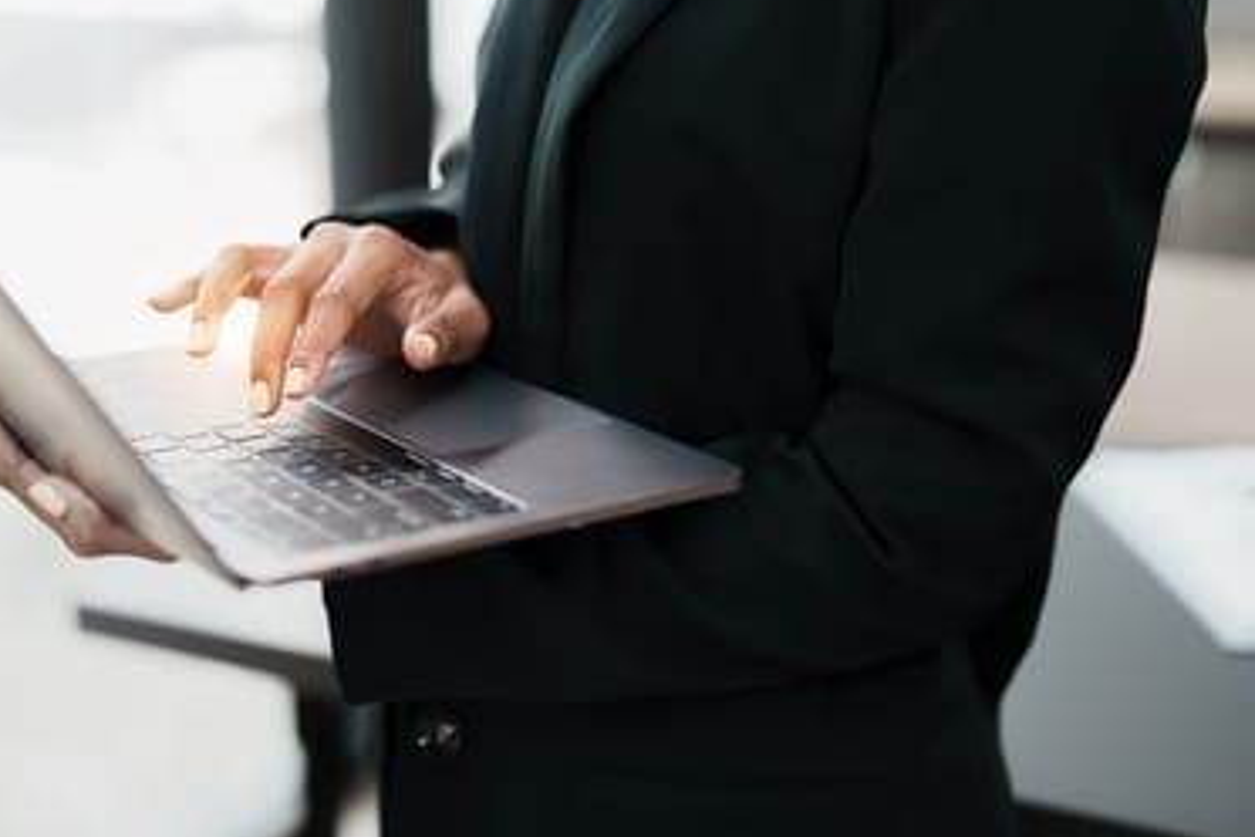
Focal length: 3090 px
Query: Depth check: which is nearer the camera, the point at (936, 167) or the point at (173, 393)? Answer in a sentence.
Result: Of the point at (936, 167) and the point at (173, 393), nearest the camera position is the point at (936, 167).
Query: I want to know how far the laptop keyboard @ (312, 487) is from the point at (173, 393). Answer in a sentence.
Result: The direct distance between the laptop keyboard @ (312, 487) and the point at (173, 393) works out to 11.7 cm.
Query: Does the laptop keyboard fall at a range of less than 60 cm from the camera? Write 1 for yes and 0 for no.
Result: 0
